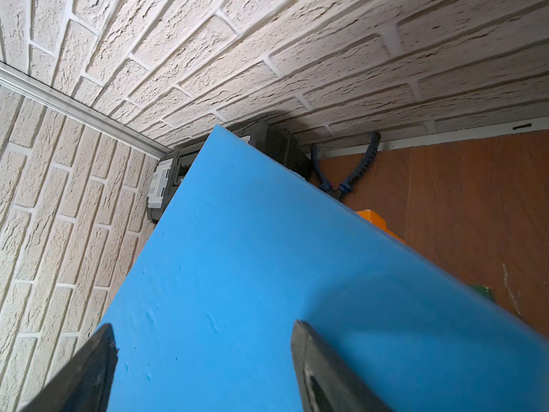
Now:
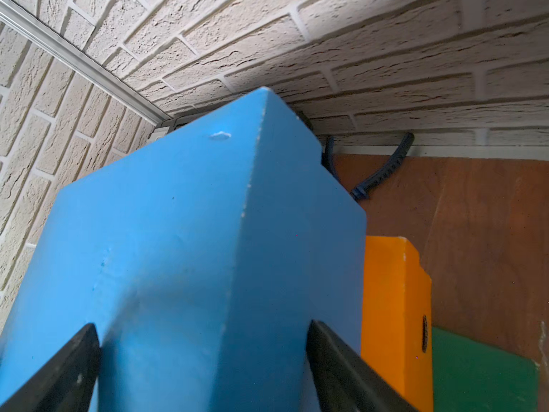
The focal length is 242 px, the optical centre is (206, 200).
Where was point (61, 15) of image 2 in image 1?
[73, 82]
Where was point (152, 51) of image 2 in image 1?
[152, 99]
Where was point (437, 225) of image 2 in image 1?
[411, 202]
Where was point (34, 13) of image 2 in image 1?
[49, 84]
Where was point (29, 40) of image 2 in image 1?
[45, 106]
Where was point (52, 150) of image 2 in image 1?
[72, 195]
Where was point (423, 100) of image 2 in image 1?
[378, 106]
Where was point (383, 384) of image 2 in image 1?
on the gripper
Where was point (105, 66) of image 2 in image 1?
[110, 116]
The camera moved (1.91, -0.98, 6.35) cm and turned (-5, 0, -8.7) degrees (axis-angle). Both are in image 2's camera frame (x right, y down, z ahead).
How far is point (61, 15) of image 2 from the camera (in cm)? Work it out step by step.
Match in image 1: (73, 82)
Lens distortion: small, but non-square pixels can throw off triangulation
Depth ≈ 46.1 cm
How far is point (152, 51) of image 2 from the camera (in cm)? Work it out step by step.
Match in image 1: (152, 99)
Lens distortion: small, but non-square pixels can throw off triangulation
Depth ≈ 44.5 cm
